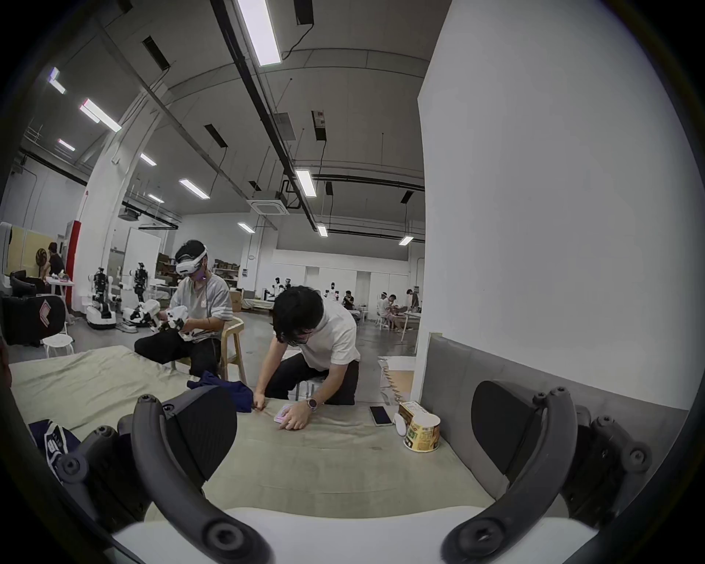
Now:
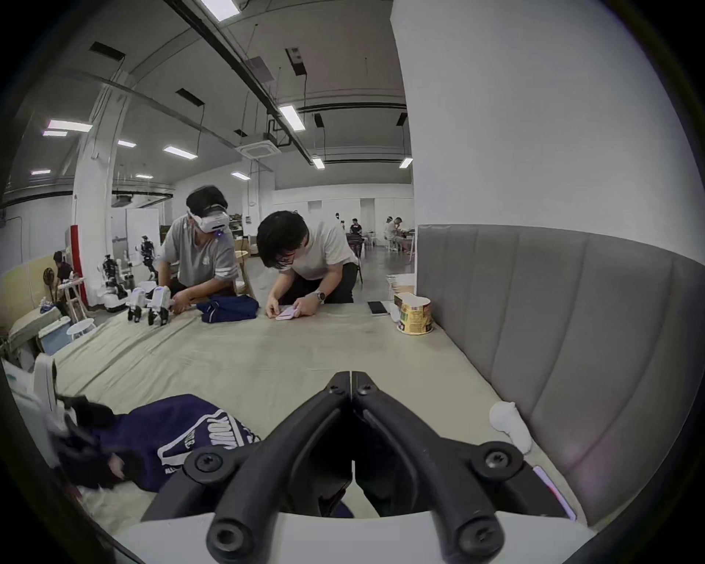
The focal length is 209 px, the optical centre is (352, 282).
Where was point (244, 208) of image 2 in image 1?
[243, 260]
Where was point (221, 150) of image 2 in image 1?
[233, 198]
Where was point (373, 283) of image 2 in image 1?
[364, 365]
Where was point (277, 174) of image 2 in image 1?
[281, 234]
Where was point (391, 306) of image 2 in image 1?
[396, 416]
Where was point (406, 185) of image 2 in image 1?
[402, 263]
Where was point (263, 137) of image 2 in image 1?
[275, 196]
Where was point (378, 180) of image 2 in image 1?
[377, 255]
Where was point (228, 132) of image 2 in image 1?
[243, 181]
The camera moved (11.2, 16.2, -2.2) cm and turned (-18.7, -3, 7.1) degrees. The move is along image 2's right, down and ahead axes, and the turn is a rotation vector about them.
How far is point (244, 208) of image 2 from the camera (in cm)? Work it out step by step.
Same point in image 1: (243, 260)
Lens distortion: too large to triangulate
Depth by eye ≈ 866.1 cm
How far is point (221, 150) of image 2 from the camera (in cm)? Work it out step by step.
Same point in image 1: (233, 198)
Lens distortion: too large to triangulate
Depth by eye ≈ 695.7 cm
